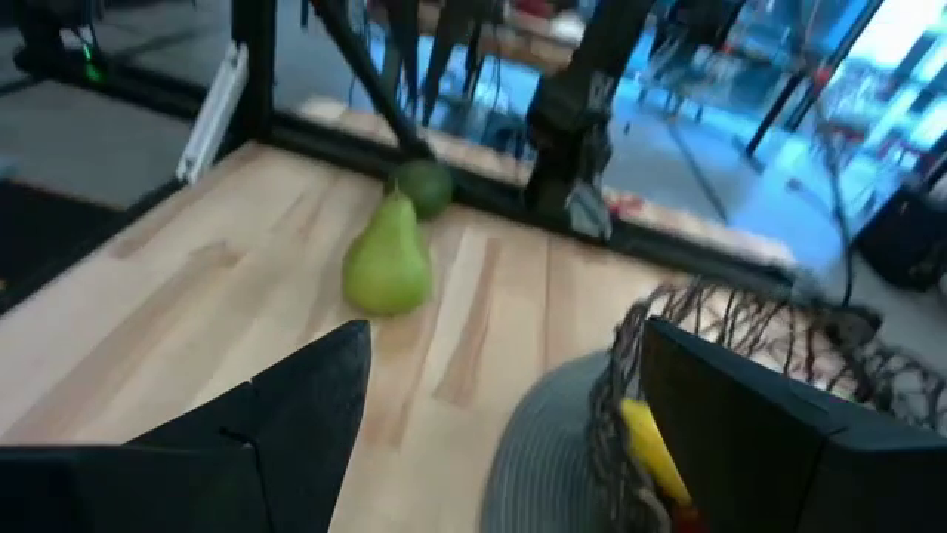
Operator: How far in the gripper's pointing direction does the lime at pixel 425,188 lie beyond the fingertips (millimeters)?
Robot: 401
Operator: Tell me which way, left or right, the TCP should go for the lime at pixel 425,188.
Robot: left
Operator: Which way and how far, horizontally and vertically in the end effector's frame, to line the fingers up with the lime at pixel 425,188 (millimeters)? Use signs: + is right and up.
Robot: [-60, -48]
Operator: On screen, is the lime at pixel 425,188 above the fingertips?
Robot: yes
